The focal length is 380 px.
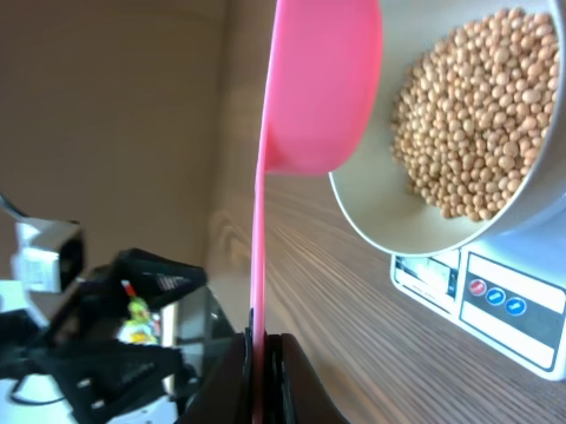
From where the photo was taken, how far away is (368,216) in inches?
10.65

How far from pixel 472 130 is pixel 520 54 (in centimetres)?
4.6

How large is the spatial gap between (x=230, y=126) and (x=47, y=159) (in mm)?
429

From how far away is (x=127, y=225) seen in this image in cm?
96.3

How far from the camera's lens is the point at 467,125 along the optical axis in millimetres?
237

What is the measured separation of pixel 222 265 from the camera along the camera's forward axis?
2.963 ft

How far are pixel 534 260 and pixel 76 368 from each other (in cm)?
29.0

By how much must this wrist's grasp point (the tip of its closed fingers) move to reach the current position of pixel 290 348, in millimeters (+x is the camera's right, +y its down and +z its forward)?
(6, -5, -13)

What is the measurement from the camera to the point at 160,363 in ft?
0.814

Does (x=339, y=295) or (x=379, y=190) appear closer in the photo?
(x=379, y=190)

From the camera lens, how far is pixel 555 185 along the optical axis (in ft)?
0.625

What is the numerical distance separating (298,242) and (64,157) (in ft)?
2.088

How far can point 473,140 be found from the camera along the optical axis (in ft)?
0.791

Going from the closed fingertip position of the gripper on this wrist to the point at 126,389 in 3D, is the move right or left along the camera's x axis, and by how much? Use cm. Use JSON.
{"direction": "left", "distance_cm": 10.1}

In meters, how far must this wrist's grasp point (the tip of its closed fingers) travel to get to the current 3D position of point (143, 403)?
0.205

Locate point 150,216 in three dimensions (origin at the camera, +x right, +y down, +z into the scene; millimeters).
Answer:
(-345, 11, 977)

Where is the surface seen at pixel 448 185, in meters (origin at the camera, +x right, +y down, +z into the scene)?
(0.111, -0.018, 0.261)

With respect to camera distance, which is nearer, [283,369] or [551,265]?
[283,369]

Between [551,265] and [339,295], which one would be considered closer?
[551,265]

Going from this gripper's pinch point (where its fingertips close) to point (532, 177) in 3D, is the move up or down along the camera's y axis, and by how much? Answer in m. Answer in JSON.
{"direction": "up", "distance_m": 0.049}

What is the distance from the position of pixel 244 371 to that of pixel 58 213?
98.1 centimetres

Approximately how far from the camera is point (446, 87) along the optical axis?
0.252 metres

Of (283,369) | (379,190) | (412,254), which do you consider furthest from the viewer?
(379,190)

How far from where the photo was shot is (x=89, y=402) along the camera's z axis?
9.73 inches

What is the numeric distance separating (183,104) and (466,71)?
79.0cm

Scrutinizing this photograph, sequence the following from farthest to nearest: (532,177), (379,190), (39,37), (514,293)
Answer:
(39,37) → (379,190) → (514,293) → (532,177)

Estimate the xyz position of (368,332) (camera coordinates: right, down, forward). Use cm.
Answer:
(9.1, 12.9, 41.1)
